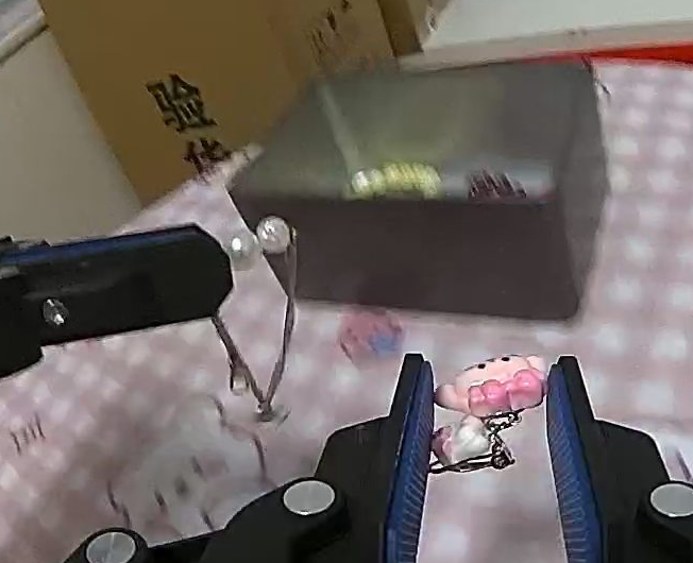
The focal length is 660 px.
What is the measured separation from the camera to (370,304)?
0.291 meters

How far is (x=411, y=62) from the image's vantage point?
1.207m

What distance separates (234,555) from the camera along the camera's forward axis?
74 mm

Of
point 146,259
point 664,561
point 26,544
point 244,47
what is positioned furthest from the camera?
point 244,47

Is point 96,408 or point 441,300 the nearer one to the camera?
point 441,300

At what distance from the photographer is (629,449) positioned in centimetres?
8.9

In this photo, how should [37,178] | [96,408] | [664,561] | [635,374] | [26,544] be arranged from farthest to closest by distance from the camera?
[37,178] → [96,408] → [26,544] → [635,374] → [664,561]

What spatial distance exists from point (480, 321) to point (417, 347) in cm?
2.8

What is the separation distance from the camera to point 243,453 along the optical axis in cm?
26.1

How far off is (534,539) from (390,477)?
12.9 centimetres

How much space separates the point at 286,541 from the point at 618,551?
1.58 inches

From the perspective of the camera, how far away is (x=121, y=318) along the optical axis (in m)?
0.134

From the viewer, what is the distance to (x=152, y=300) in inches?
5.41

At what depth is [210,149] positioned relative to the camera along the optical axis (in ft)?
3.403

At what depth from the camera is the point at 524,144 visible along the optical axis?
22.8 cm

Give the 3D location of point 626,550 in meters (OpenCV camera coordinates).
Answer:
(0.033, 0.034, 0.071)

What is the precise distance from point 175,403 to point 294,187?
116mm

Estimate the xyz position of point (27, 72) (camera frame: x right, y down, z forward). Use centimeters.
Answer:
(-55.0, -32.3, 96.9)

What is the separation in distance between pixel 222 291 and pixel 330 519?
7.5cm

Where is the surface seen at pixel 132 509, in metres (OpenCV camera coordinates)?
(-0.094, 0.096, 0.258)

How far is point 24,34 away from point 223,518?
39.52 inches

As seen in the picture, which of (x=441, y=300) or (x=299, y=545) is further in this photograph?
(x=441, y=300)

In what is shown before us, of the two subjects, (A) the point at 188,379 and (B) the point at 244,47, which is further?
(B) the point at 244,47
